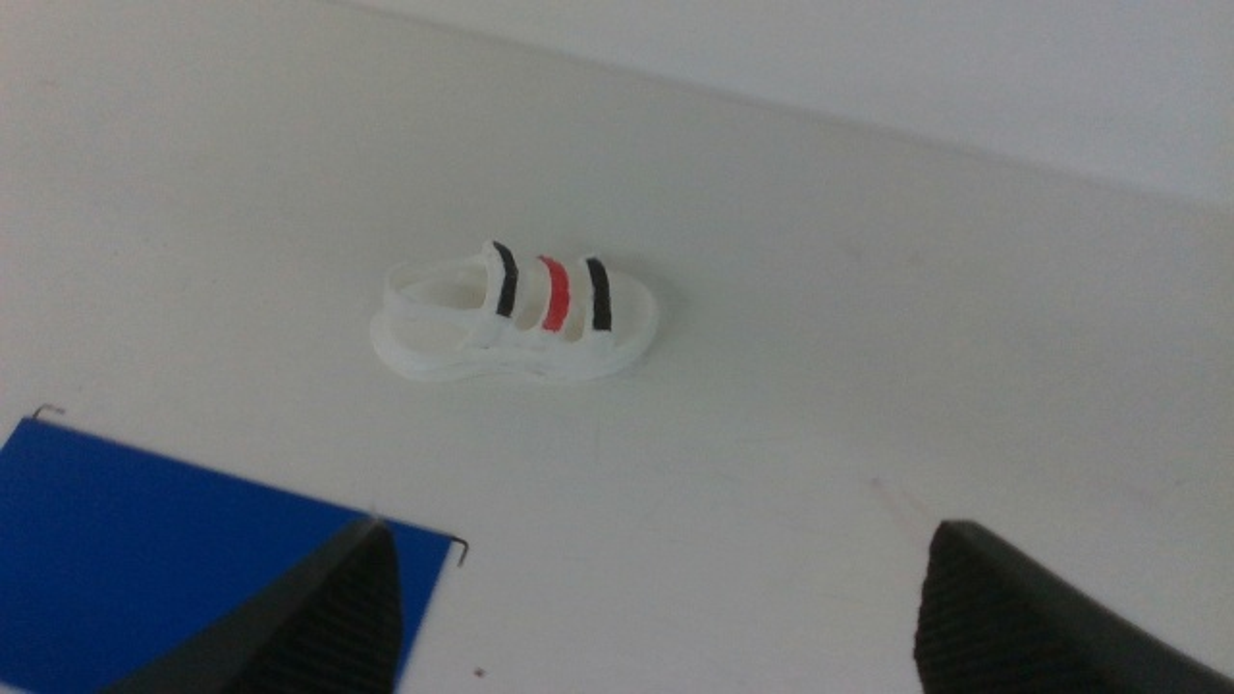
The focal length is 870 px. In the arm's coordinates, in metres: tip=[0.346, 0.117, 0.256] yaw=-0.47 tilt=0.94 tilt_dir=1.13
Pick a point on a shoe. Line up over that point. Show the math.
Shoe: pixel (515, 317)
Where the gripper would land: below the picture
Error right in the picture ~ -0.060 m
Error up in the picture ~ 0.185 m
Picture right, in the arm's axes = (cos(yaw), sin(yaw)) = (cos(-0.47), sin(-0.47)) = (0.892, -0.453)
Picture up, in the arm's axes = (-sin(yaw), cos(yaw)) = (0.453, 0.892)
Move = error right * picture right + error up * picture up = -0.060 * (0.892, -0.453) + 0.185 * (0.453, 0.892) = (0.030, 0.192) m
Goal = tip + move = (0.346, 0.117) + (0.030, 0.192) = (0.376, 0.309) m
Distance to move = sqrt(0.030**2 + 0.192**2) = 0.194 m
Lined up to begin with (within 0.02 m)? 0.194 >= 0.02, so no
